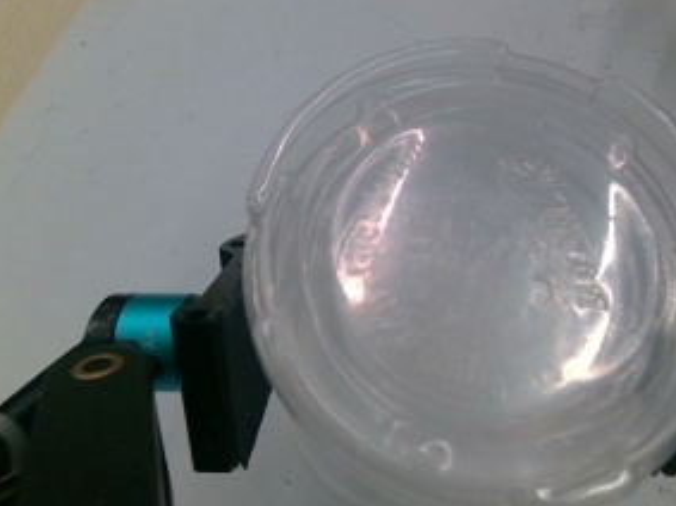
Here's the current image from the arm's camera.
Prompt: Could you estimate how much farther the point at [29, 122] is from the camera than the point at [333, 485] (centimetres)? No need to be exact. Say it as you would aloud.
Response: Eight centimetres.

